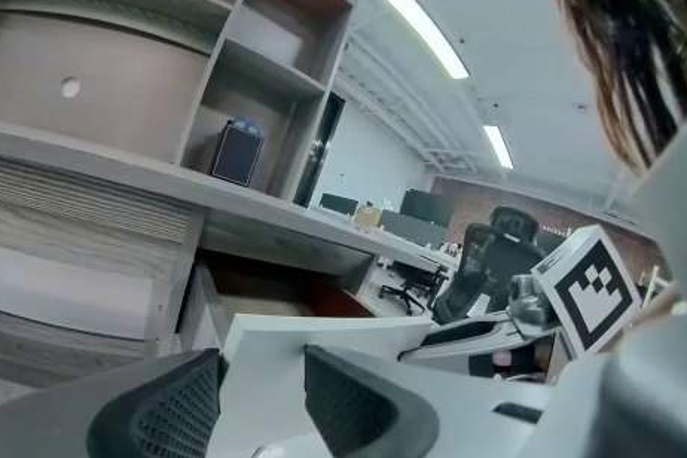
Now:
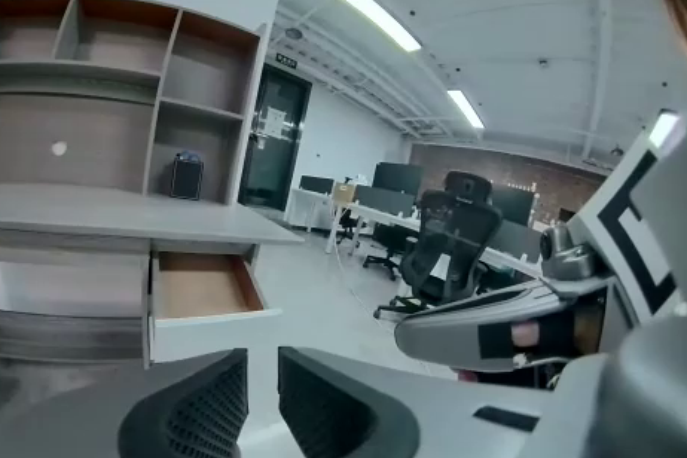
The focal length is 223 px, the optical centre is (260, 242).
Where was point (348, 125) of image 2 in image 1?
[375, 148]
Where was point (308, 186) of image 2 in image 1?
[329, 205]
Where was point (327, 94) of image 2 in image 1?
[358, 114]
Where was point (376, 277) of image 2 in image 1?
[393, 309]
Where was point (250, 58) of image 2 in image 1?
[335, 30]
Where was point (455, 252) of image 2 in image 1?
[496, 292]
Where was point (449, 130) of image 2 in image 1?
[475, 166]
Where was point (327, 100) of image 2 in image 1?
[357, 120]
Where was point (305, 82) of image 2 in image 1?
[339, 99]
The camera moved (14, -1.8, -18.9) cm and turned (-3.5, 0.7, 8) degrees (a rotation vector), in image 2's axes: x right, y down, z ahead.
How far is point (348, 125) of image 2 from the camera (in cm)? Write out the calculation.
Match in image 1: (375, 148)
Lens distortion: too large to triangulate
Estimated depth: about 373.8 cm
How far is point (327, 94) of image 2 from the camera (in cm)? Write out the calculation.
Match in image 1: (358, 114)
Lens distortion: too large to triangulate
Estimated depth: about 339.5 cm
